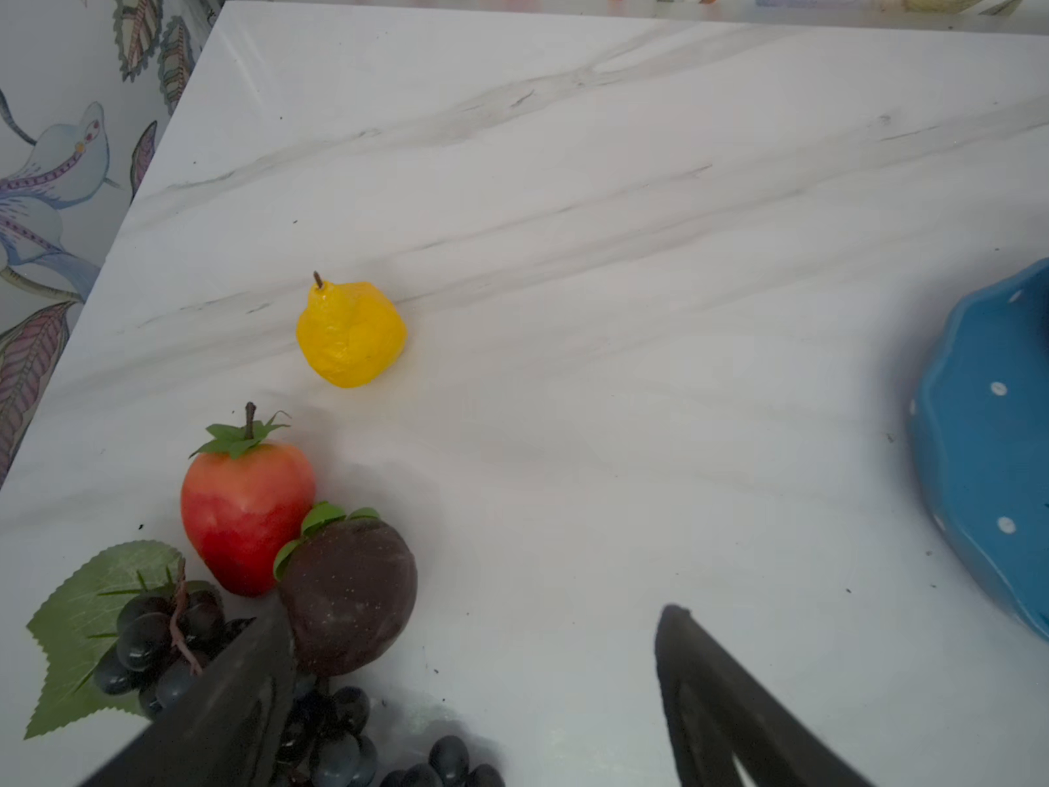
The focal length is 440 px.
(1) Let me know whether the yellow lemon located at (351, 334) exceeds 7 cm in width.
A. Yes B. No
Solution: B
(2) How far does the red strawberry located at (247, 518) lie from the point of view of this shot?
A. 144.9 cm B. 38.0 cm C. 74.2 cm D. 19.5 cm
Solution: D
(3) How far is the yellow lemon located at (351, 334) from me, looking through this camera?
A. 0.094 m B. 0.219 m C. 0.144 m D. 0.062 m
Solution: B
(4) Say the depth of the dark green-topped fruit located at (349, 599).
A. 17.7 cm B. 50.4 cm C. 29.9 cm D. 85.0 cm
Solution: A
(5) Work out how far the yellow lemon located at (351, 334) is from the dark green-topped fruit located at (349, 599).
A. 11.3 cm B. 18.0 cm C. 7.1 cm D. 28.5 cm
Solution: A
